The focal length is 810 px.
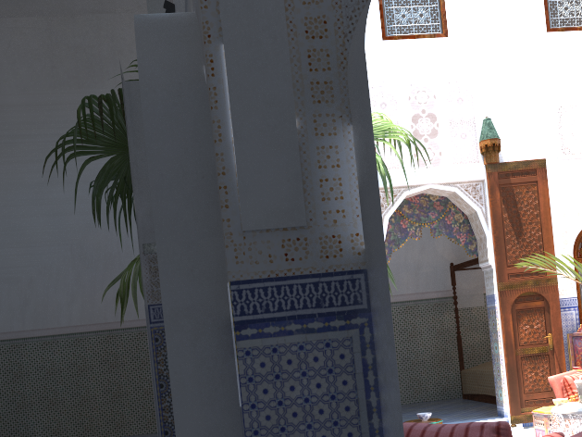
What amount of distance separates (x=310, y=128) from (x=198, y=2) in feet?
1.26

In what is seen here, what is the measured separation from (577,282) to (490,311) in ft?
2.88

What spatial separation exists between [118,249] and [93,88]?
1.99m

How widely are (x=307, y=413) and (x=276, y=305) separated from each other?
0.25 meters

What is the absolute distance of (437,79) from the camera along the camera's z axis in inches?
313

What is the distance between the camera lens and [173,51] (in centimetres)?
193

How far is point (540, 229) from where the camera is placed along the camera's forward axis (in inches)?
305

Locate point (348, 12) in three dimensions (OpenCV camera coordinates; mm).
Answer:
(127, -447, 1884)

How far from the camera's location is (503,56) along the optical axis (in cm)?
809

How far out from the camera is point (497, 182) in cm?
779

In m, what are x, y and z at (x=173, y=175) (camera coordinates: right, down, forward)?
(-0.26, -0.09, 1.85)

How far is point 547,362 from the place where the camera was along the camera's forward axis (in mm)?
7563

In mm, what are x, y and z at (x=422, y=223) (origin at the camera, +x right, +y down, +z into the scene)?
(1288, 56, 8014)

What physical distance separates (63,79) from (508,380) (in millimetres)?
6434

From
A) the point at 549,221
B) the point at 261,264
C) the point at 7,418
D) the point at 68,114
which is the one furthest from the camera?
the point at 68,114

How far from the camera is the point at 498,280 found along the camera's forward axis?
7.65m

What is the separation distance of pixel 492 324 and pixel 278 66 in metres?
6.45

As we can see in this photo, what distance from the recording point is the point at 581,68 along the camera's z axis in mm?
8172

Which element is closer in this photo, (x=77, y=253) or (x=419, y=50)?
(x=419, y=50)

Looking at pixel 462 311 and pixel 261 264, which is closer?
pixel 261 264

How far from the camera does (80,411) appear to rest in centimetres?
968

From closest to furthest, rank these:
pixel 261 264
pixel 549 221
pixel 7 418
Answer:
pixel 261 264 < pixel 549 221 < pixel 7 418

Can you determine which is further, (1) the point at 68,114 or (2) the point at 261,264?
(1) the point at 68,114
